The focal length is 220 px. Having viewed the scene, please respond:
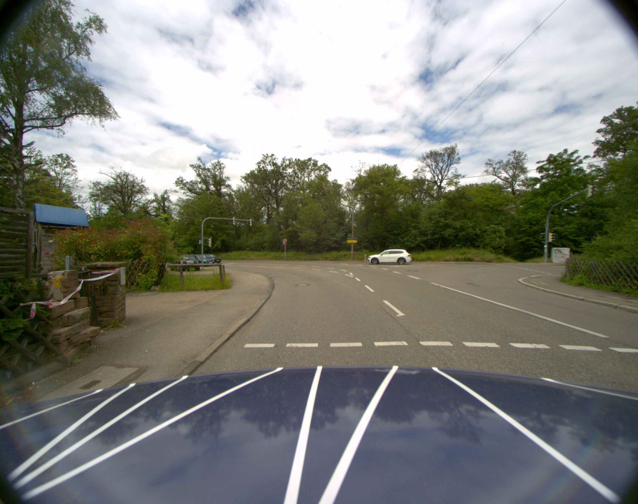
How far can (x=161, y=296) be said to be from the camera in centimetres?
771

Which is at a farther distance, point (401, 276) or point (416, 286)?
point (401, 276)

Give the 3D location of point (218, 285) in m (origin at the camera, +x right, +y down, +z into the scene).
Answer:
(-4.06, 1.25, 8.96)

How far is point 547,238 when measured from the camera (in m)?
25.1

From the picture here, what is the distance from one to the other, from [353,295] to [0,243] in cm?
758

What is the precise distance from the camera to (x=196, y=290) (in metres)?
8.49

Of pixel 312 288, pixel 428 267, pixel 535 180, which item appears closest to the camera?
pixel 312 288

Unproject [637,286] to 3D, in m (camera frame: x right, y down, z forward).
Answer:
(10.70, 1.08, 7.56)

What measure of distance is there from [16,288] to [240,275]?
1296 cm

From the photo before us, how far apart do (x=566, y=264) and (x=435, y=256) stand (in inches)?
654

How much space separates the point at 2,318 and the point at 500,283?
15344mm

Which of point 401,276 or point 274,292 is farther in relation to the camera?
point 401,276

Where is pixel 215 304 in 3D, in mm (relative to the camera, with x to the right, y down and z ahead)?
(-3200, 1520, 6818)

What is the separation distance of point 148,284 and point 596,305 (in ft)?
47.0

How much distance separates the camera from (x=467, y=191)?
27382mm

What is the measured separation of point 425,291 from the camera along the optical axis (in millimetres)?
8841

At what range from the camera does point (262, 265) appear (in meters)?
28.7

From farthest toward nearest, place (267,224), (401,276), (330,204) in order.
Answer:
(267,224) > (330,204) > (401,276)

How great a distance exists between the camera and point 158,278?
26.4 feet

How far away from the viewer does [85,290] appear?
12.6 feet

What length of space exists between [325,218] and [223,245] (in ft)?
91.7

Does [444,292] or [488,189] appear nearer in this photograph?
[444,292]

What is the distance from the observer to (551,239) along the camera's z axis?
22.3m
